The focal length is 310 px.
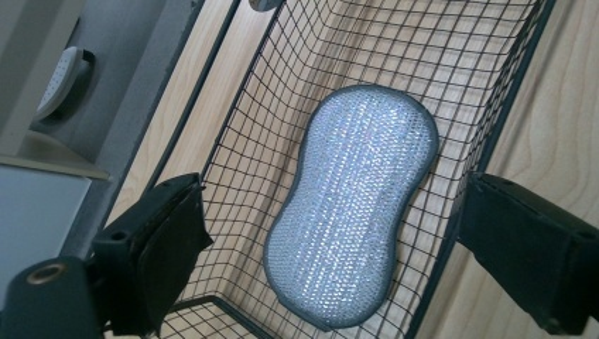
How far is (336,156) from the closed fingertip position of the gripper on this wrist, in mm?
111

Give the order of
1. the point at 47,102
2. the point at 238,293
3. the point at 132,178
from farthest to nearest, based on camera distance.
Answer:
the point at 47,102 → the point at 132,178 → the point at 238,293

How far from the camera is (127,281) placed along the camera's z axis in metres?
0.061

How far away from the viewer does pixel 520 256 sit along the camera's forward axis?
0.074 m

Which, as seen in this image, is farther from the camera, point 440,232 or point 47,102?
point 47,102

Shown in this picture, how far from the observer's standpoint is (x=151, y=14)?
54.50 inches

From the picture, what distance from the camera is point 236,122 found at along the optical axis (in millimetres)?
287

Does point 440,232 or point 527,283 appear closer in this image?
point 527,283

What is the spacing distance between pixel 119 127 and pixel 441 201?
145.2 cm

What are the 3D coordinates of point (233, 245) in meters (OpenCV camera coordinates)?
(-0.057, 0.065, 0.266)

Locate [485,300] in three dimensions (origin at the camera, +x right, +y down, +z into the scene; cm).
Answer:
(11.4, 8.0, 18.6)

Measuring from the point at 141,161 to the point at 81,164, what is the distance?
3.937 feet

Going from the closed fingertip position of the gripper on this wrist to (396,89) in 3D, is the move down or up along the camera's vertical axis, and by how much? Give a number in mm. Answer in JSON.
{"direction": "up", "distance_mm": 65}

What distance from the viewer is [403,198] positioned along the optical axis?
0.661 ft

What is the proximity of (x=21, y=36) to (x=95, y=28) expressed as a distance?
0.724 meters

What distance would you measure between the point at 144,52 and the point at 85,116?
1.458ft

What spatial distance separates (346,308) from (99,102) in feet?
5.335

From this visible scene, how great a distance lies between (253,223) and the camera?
261 millimetres

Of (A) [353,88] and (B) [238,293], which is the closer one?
(A) [353,88]

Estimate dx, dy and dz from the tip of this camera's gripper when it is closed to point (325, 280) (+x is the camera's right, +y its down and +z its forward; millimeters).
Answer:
(8, 67, 93)

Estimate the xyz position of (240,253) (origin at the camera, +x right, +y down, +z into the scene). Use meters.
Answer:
(-0.050, 0.071, 0.262)

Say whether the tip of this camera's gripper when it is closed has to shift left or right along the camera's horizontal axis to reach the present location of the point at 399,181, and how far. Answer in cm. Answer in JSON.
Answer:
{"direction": "right", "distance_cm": 5.6}

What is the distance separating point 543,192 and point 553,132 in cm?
3.9

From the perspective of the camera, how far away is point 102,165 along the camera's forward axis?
133.5 centimetres

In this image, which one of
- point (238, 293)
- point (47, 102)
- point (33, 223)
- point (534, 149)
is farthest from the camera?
point (47, 102)

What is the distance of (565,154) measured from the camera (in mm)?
184

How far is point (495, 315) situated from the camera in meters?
0.183
